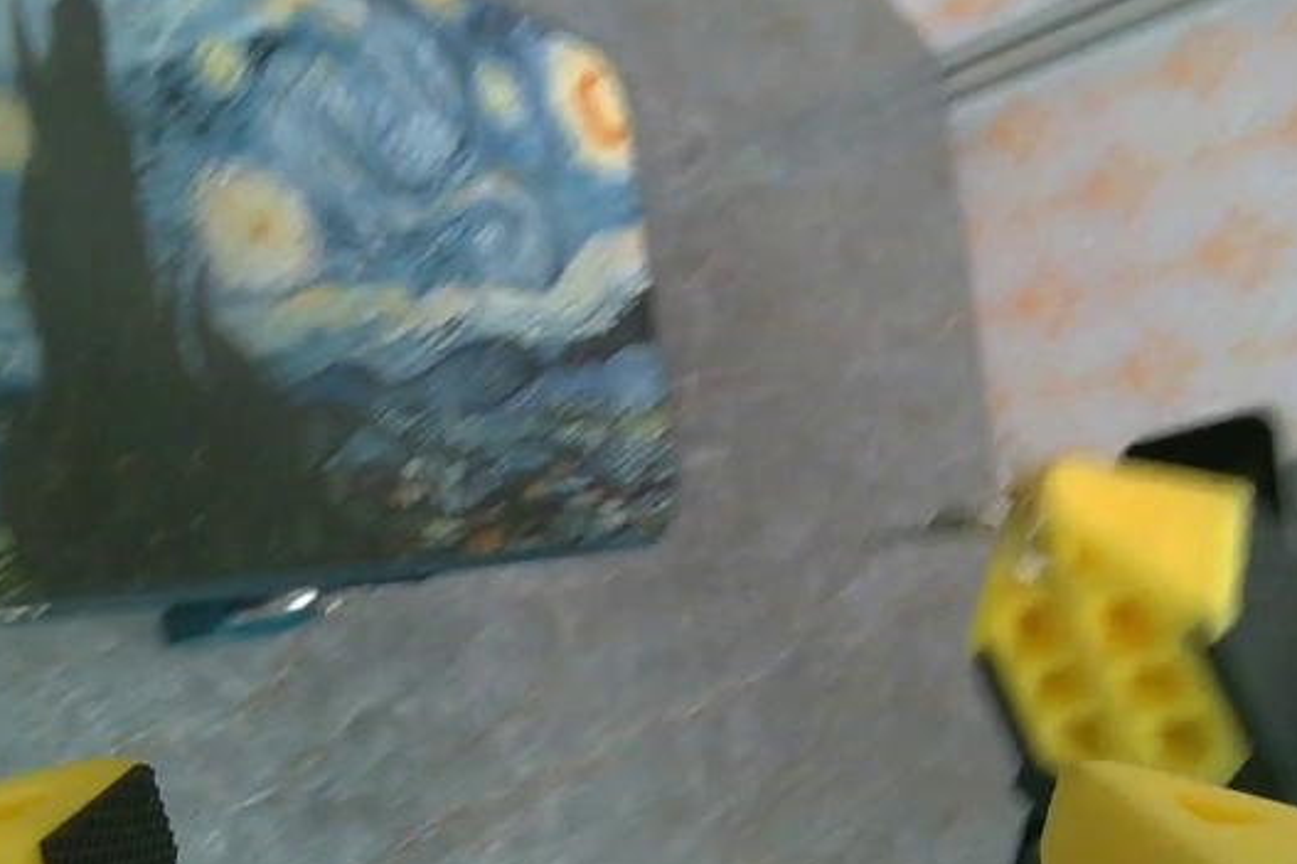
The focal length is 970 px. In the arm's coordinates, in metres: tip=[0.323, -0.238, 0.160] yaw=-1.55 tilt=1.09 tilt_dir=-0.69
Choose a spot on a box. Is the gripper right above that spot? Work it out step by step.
Box: at (311, 225)
Spot straight below the gripper: (8, 772)
Offset right in the picture ≈ 0.009 m
Offset up in the picture ≈ 0.094 m
Picture right, in the arm's axes = (cos(yaw), sin(yaw)) = (cos(-1.55), sin(-1.55)) = (0.021, -1.000)
Picture up, in the arm's axes = (-sin(yaw), cos(yaw)) = (1.000, 0.021)
Move = offset right × picture right + offset up × picture up = 0.009 × (0.021, -1.000) + 0.094 × (1.000, 0.021) = (0.094, -0.007) m
New position = tip + move = (0.323, -0.238) + (0.094, -0.007) = (0.417, -0.245) m
Length of the move = √(0.094² + (-0.007)²) = 0.094 m
Lined up (within 0.02 m)? 0.094 ≥ 0.02, so no
